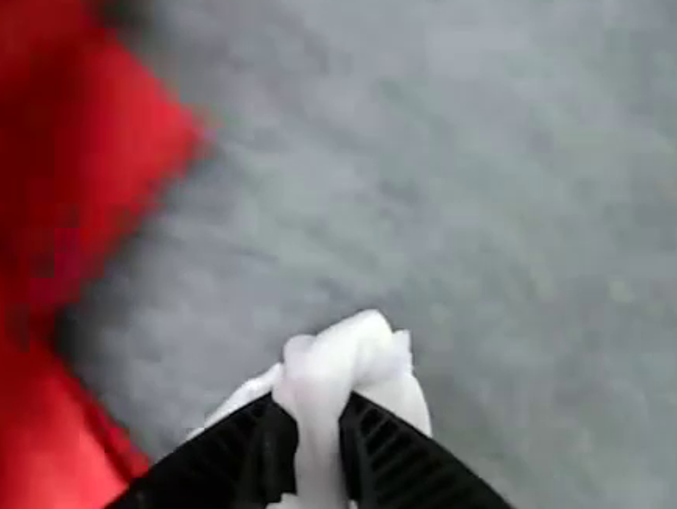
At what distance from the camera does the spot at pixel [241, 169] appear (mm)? Approx. 123 millimeters.
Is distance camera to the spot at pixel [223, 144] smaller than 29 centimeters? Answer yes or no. Yes.
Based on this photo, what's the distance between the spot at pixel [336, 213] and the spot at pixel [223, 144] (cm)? Approx. 2.3 centimeters.
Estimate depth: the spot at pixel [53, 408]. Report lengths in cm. Approx. 12.5 centimeters.
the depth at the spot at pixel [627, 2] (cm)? Approx. 12.2 centimeters.
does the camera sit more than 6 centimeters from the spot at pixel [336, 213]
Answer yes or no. Yes.
